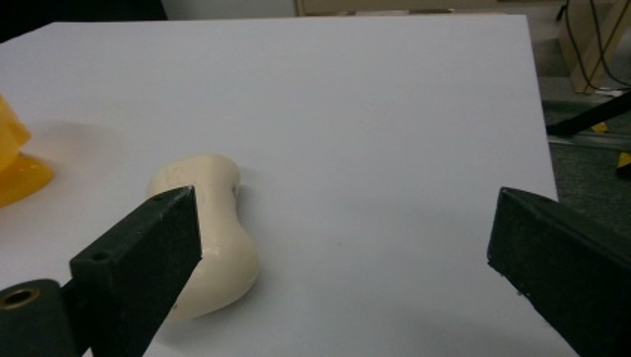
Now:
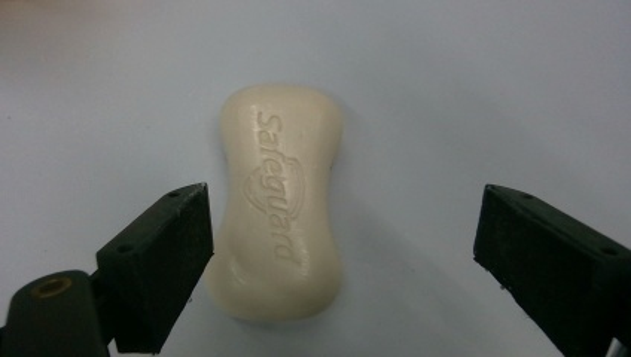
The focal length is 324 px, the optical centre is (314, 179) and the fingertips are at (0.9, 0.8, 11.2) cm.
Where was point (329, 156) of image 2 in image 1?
[225, 180]
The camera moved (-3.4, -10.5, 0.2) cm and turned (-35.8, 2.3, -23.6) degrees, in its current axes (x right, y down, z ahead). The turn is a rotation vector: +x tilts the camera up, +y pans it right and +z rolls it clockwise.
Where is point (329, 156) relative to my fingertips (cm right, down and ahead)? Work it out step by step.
Same point in image 1: (225, 180)
Lens distortion: small
Corrected for the turn = (225, 180) rotated by (35.8, -2.3, 23.6) degrees = (244, -104)
Shift in y = -104 - 156 = -260 px
Pixels from centre = -104 - 179 = -283 px
Depth = (focal length · move down - pixels from centre · move ahead) / shift = (324 · (-10.5) - (-283) · 0.2) / (-260) = (-3402 - (-56.6)) / (-260) = -3345.4 / (-260) = 12.9 cm
Right of the camera = (x - centre x) · depth / focal length = (329 - 314) · 12.9 / 324 = 0.6 cm
Down from the camera = (y - centre y) · depth / focal length = (156 - 179) · 12.9 / 324 = -0.9 cm
From the fingertips = (right, down, depth) - fingertips = (0.6, -0.9, 12.9) - (0.9, 0.8, 11.2) = (-0.3, -1.7, 1.7) cm
Between the fingers? no
